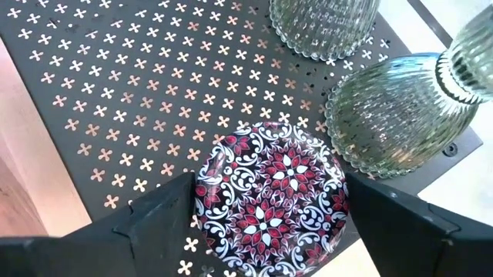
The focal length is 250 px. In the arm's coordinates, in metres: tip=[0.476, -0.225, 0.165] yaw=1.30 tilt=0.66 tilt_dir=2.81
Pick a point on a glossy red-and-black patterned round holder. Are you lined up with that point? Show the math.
Glossy red-and-black patterned round holder: pixel (269, 191)
Spot straight below the gripper: (275, 182)
Gap right in the picture ~ -0.005 m
Gap up in the picture ~ -0.005 m
Picture right, in the arm's axes = (cos(yaw), sin(yaw)) = (cos(1.30), sin(1.30)) = (0.267, 0.964)
Picture up, in the arm's axes = (-sin(yaw), cos(yaw)) = (-0.964, 0.267)
Move = gap right * picture right + gap up * picture up = -0.005 * (0.267, 0.964) + (-0.005) * (-0.964, 0.267) = (0.003, -0.006) m
Target = tip + move = (0.476, -0.225) + (0.003, -0.006) = (0.479, -0.231) m
Distance to move = sqrt(0.003**2 + (-0.006)**2) = 0.007 m
Lined up (within 0.02 m)? 0.007 < 0.02, so yes
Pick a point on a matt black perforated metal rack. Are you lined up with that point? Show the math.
Matt black perforated metal rack: pixel (115, 91)
Spot straight below the gripper: (275, 182)
Gap right in the picture ~ -0.084 m
Gap up in the picture ~ 0.050 m
Picture right, in the arm's axes = (cos(yaw), sin(yaw)) = (cos(1.30), sin(1.30)) = (0.267, 0.964)
Picture up, in the arm's axes = (-sin(yaw), cos(yaw)) = (-0.964, 0.267)
Move = gap right * picture right + gap up * picture up = -0.084 * (0.267, 0.964) + 0.050 * (-0.964, 0.267) = (-0.071, -0.068) m
Target = tip + move = (0.476, -0.225) + (-0.071, -0.068) = (0.405, -0.293) m
Distance to move = sqrt((-0.071)**2 + (-0.068)**2) = 0.098 m
Lined up (within 0.02 m)? 0.098 >= 0.02, so no
